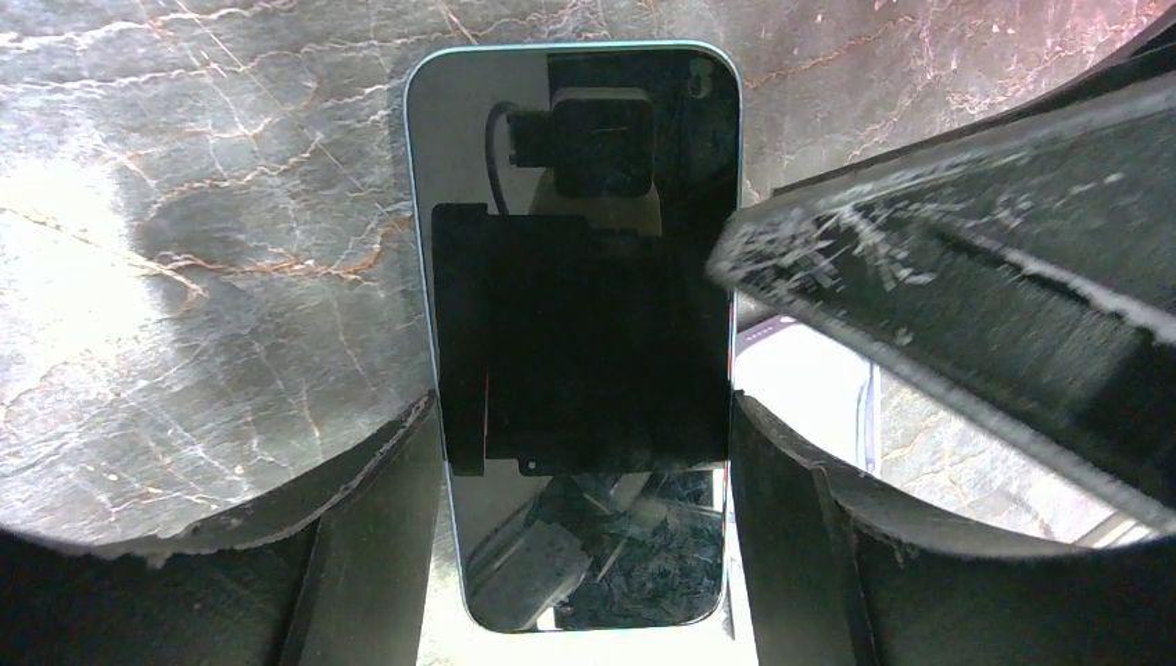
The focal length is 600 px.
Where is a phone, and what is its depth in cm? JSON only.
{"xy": [573, 138], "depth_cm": 13.0}
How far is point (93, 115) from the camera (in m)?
0.10
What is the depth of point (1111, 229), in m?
0.08
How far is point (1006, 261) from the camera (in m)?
0.09
